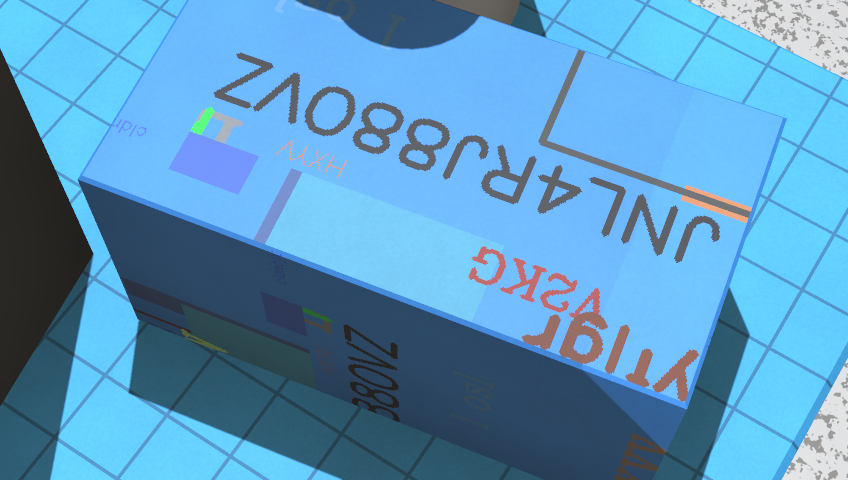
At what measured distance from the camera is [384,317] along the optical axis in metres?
0.274

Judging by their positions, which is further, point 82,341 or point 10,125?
point 82,341

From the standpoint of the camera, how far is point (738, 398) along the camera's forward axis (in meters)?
0.328

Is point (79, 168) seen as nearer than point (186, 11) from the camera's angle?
No

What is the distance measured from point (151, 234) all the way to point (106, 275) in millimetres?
62

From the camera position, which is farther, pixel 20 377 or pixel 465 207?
pixel 20 377

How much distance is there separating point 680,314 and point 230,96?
3.97 inches

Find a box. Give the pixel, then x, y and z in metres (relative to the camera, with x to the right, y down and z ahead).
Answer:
[435, 220], at (0.002, -0.004, 0.271)

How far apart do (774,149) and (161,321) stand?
14.8 centimetres

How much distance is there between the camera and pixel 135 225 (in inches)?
11.20

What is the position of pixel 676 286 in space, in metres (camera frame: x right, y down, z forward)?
(0.048, 0.009, 0.265)

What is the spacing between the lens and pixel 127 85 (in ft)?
1.208

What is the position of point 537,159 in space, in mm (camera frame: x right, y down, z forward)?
(23, -16, 278)

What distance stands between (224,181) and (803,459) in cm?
96.2

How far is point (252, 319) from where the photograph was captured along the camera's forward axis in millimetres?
304

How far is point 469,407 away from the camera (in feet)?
0.976

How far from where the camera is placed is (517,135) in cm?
28.0

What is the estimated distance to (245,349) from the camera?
0.323 m
